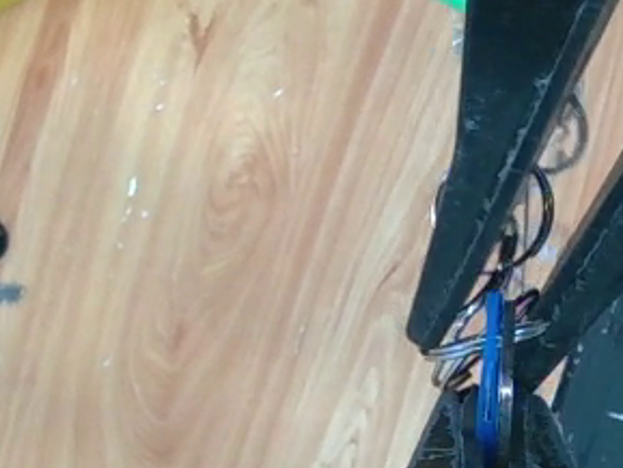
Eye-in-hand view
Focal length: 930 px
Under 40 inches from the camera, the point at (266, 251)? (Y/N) Y
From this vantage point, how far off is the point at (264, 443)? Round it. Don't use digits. Seventeen inches
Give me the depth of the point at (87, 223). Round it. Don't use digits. Eighteen inches
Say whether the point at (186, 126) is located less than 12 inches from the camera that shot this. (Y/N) N
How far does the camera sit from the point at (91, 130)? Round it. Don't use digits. Eighteen inches
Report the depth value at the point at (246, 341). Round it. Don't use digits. Seventeen inches
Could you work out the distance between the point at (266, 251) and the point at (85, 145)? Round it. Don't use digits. Four inches
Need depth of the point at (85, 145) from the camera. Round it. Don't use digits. Eighteen inches
